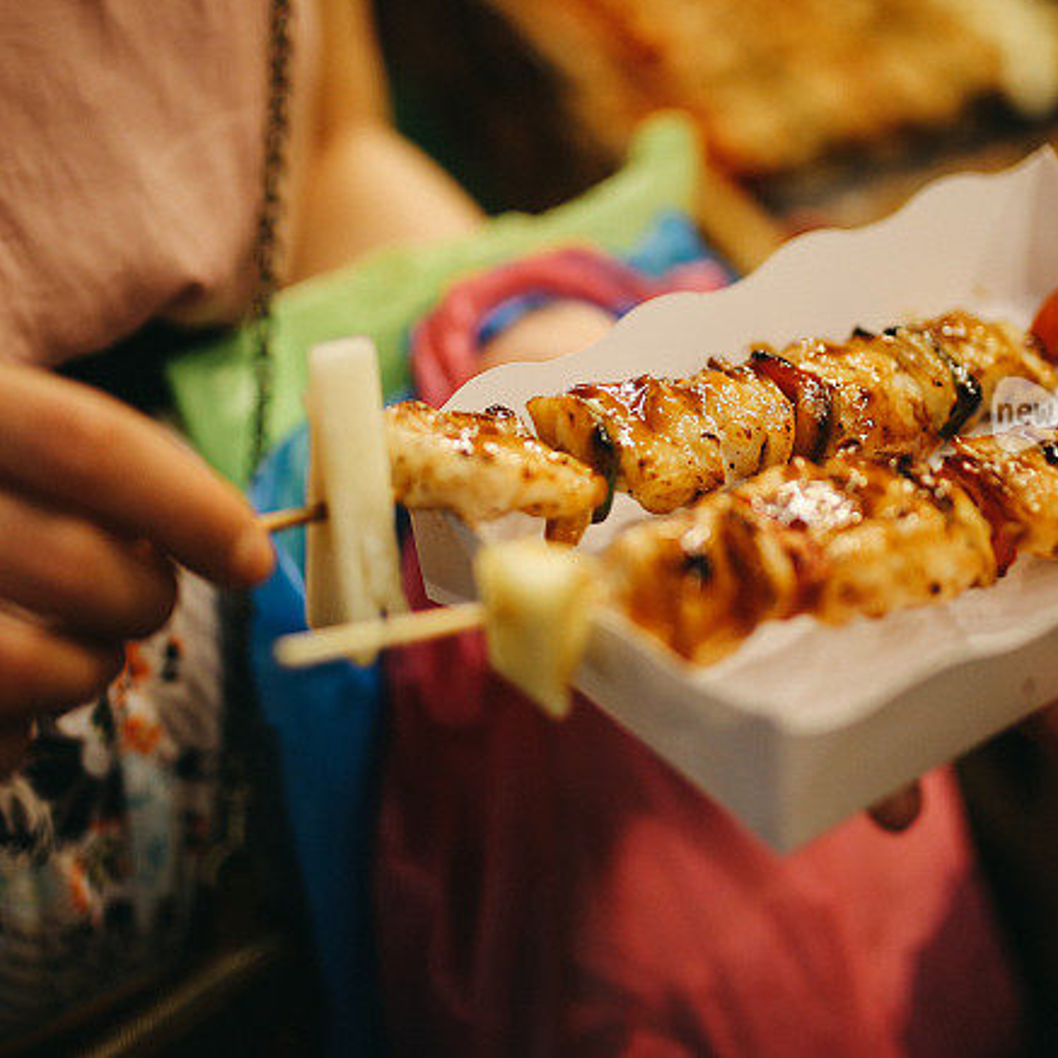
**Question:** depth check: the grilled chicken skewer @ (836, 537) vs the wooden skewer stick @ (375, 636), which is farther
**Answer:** The grilled chicken skewer sits farther back.

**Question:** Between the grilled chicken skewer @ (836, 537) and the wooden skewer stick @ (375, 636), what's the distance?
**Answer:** Approximately 9.4 centimeters.

